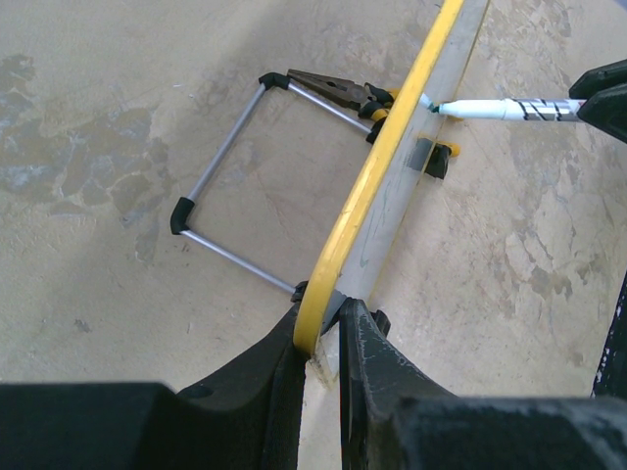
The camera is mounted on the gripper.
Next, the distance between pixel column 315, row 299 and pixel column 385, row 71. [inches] Best guess: 13.2 inches.
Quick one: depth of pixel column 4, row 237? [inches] Pixel column 4, row 237 sits about 11.0 inches away.
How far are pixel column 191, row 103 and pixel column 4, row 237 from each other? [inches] About 6.0 inches.
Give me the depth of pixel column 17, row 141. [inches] The depth is 11.7 inches.
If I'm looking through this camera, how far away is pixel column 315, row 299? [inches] Roughly 3.7 inches from the viewpoint.
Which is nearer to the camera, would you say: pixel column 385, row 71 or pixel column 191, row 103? Pixel column 191, row 103 is the nearer one.
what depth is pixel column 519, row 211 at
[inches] It's 14.8 inches away.
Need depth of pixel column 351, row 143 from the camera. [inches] The depth is 13.9 inches.
